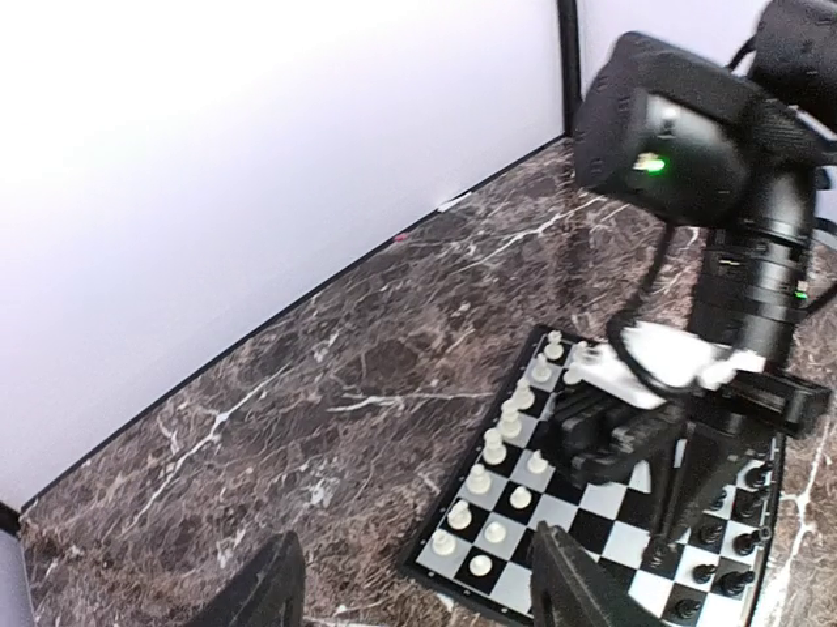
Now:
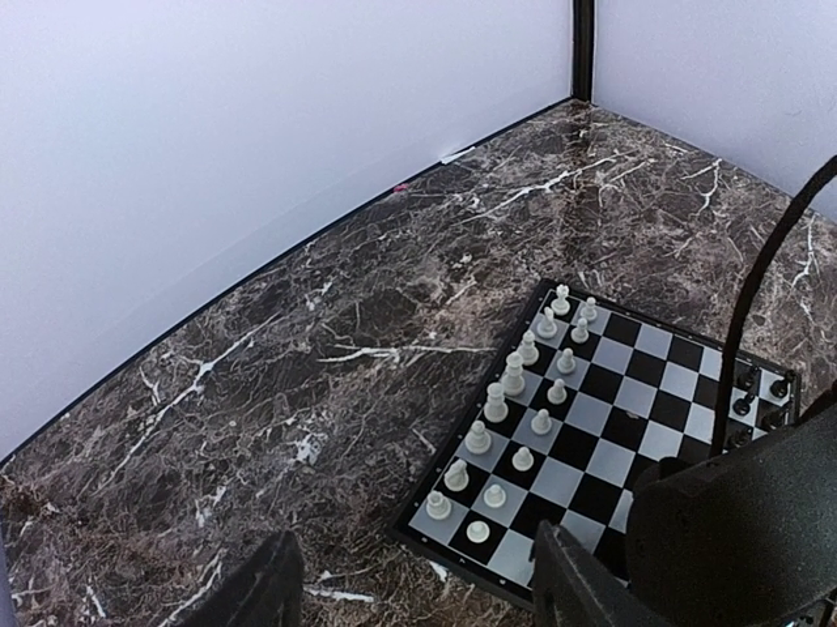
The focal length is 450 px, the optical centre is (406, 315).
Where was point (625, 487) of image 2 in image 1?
[617, 519]
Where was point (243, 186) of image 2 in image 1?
[250, 243]
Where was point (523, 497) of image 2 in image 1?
[522, 532]
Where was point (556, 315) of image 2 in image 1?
[549, 360]
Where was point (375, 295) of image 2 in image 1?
[380, 346]
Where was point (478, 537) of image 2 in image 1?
[480, 570]
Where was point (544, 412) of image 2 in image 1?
[540, 452]
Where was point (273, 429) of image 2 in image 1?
[288, 475]
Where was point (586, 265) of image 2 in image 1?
[578, 308]
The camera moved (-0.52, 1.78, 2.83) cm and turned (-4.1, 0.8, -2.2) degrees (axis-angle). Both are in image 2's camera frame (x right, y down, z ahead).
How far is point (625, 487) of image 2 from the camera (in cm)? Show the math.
Same point in image 1: (617, 519)
Lens distortion: too large to triangulate
Depth ≈ 28.7 cm
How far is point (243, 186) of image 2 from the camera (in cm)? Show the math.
Same point in image 1: (250, 243)
Lens distortion: too large to triangulate
Depth ≈ 49.5 cm
